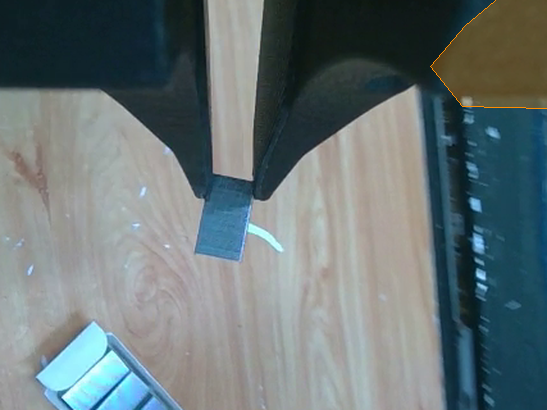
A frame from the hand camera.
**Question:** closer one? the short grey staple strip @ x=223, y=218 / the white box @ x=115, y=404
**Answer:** Looks like the short grey staple strip.

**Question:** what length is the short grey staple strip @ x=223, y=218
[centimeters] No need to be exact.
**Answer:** It's 2 cm long.

